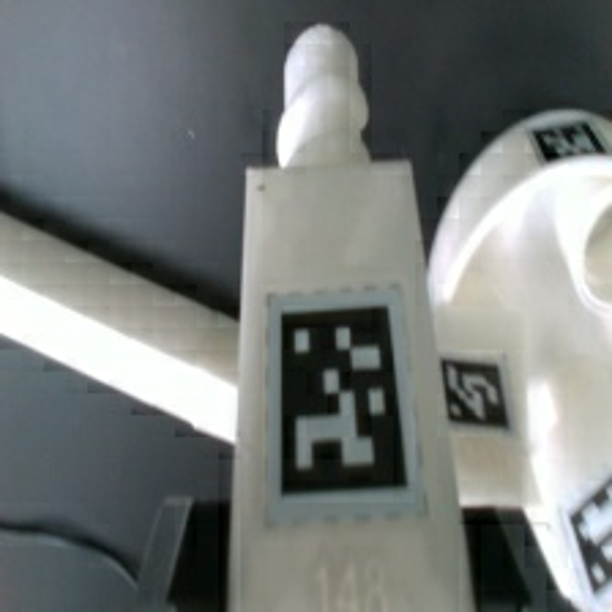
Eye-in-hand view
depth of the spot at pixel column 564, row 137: 16.7 centimeters
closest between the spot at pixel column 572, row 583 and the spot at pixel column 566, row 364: the spot at pixel column 572, row 583
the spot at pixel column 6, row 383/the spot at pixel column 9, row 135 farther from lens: the spot at pixel column 6, row 383
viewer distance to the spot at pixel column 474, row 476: 13.4 centimeters
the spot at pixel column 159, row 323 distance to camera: 21.8 centimeters
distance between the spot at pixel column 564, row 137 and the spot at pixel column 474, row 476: 8.8 centimeters
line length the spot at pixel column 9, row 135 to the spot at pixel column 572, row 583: 28.2 centimeters
